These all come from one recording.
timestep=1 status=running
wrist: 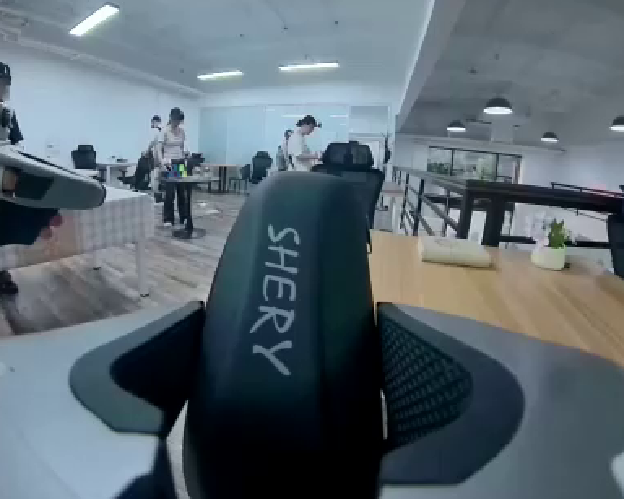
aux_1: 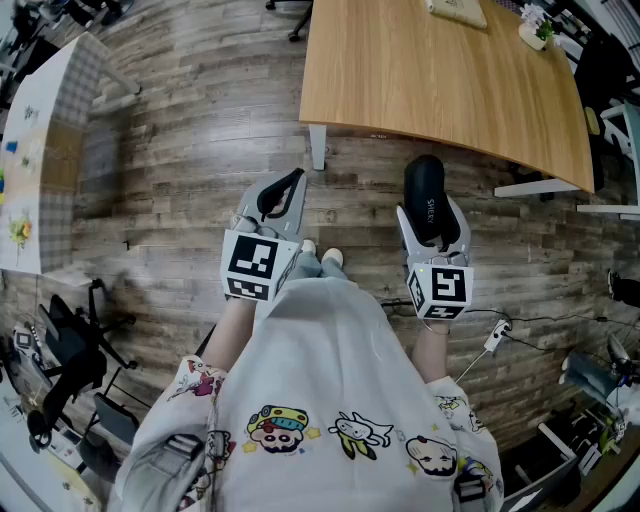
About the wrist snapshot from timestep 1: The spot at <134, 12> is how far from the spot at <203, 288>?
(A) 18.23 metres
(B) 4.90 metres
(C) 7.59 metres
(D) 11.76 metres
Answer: B
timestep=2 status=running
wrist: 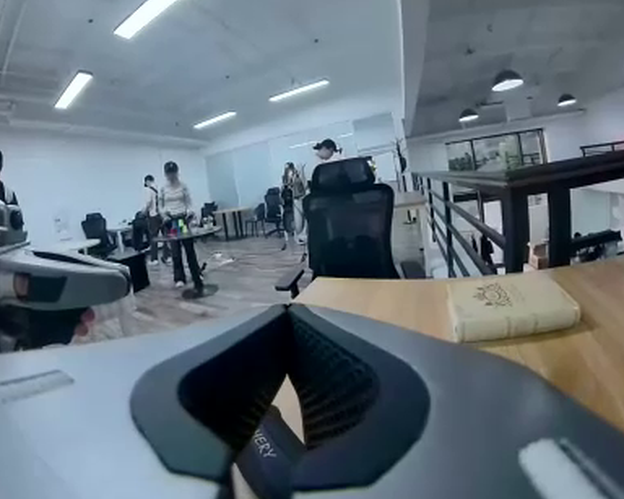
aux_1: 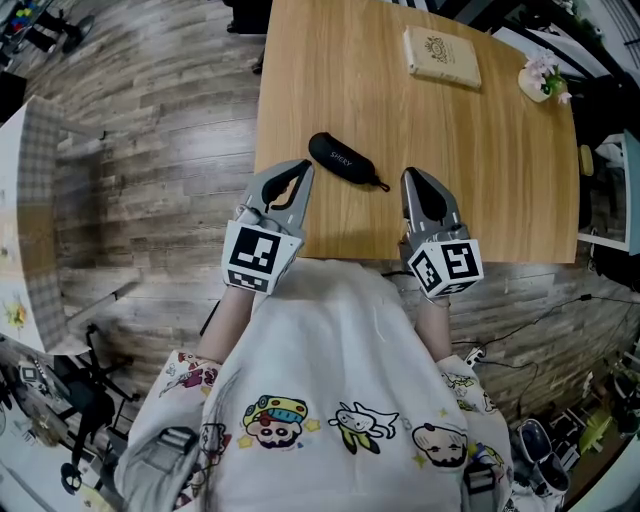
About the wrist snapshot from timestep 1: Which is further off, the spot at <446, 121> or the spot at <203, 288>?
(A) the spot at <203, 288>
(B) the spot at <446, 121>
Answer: B
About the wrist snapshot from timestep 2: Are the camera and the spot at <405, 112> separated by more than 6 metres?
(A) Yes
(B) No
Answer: B
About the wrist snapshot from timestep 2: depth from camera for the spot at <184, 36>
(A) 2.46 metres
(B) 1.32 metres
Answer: A
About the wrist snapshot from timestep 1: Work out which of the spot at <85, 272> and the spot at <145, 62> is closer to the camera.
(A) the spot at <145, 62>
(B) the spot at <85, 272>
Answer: B
